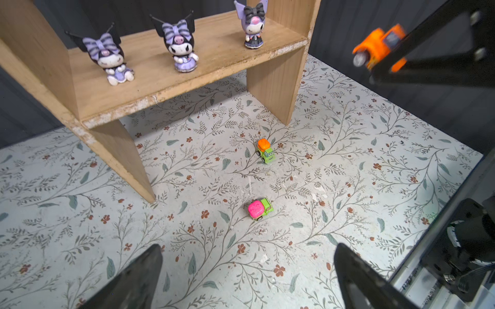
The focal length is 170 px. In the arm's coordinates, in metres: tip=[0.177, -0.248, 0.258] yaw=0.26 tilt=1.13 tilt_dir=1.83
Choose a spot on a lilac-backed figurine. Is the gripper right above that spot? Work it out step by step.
Lilac-backed figurine: pixel (251, 15)
Spot straight below the gripper: (247, 285)
Error right in the picture ≈ 0.010 m
Error up in the picture ≈ 0.290 m
Picture right, in the arm's axes = (cos(yaw), sin(yaw)) = (cos(0.26), sin(0.26)) = (0.966, 0.257)
Picture up, in the arm's axes = (-sin(yaw), cos(yaw)) = (-0.257, 0.966)
Move = error right · picture right + error up · picture up = 0.010 · (0.966, 0.257) + 0.290 · (-0.257, 0.966) = (-0.065, 0.283) m
New position = tip + move = (0.177, -0.248) + (-0.065, 0.283) = (0.112, 0.035) m
Distance to move = √((-0.065)² + 0.283²) = 0.290 m
Lined up (within 0.02 m)? 0.290 ≥ 0.02, so no
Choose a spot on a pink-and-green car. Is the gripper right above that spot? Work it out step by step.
Pink-and-green car: pixel (260, 208)
Spot straight below the gripper: (247, 285)
Error right in the picture ≈ 0.026 m
Error up in the picture ≈ 0.109 m
Picture right, in the arm's axes = (cos(yaw), sin(yaw)) = (cos(0.26), sin(0.26)) = (0.966, 0.257)
Picture up, in the arm's axes = (-sin(yaw), cos(yaw)) = (-0.257, 0.966)
Move = error right · picture right + error up · picture up = 0.026 · (0.966, 0.257) + 0.109 · (-0.257, 0.966) = (-0.003, 0.112) m
New position = tip + move = (0.177, -0.248) + (-0.003, 0.112) = (0.174, -0.136) m
Distance to move = √((-0.003)² + 0.112²) = 0.112 m
Lined up (within 0.02 m)? 0.112 ≥ 0.02, so no
